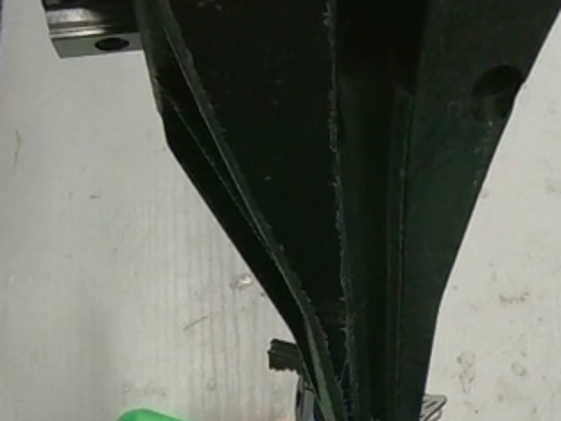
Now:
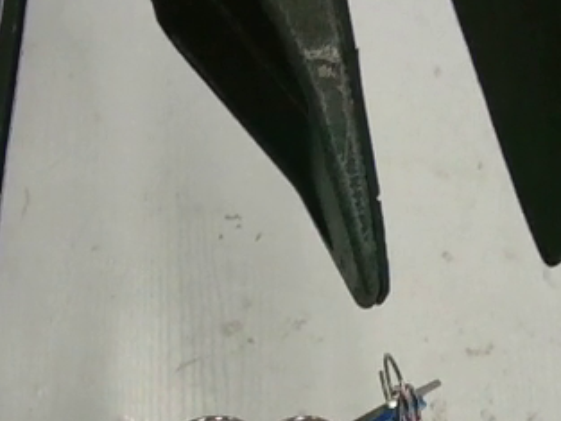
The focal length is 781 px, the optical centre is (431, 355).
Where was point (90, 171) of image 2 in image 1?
[86, 107]
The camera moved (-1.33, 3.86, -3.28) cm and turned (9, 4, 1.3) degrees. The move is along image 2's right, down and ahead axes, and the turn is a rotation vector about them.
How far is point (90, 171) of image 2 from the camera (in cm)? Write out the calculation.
Same point in image 1: (86, 107)
Lens distortion: small
Corrected for the turn = (86, 107) rotated by (-9, -4, -1.3) degrees = (28, 239)
Shift in y = 239 - 171 = 68 px
Pixels from centre = 239 - 355 = -116 px
Depth = (focal length · move down - pixels from centre · move ahead) / shift = (781 · 3.86 - (-116) · (-3.28)) / 68 = (3014.66 - 380.48) / 68 = 2634.18 / 68 = 38.7 cm
